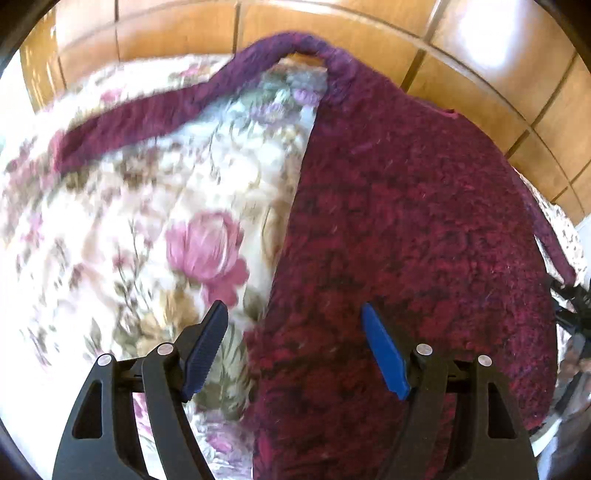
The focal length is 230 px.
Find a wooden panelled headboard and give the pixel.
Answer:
[369, 22]

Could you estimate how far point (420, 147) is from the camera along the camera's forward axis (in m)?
0.219

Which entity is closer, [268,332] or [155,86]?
[268,332]

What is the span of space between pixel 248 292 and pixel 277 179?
0.295ft

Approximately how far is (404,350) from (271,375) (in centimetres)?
6.8

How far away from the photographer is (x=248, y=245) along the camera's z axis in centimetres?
14.1

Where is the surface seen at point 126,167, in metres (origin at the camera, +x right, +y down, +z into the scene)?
(-0.149, -0.073, 0.155)

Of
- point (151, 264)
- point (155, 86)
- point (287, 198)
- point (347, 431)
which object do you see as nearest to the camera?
point (347, 431)

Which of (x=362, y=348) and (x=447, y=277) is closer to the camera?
(x=362, y=348)

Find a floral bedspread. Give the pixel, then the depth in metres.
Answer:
(110,221), 0.129 metres

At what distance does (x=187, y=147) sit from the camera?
0.174 meters

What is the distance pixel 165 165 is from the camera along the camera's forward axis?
0.161m

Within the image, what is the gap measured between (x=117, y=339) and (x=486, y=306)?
0.277 m

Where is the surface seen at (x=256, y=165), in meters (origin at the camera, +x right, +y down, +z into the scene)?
(-0.030, -0.067, 0.174)

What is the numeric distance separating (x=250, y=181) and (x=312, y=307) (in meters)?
0.102

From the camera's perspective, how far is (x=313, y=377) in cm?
10.7

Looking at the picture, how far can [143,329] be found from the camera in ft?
0.342

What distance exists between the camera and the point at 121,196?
14.1 centimetres

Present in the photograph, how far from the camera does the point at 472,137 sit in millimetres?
278
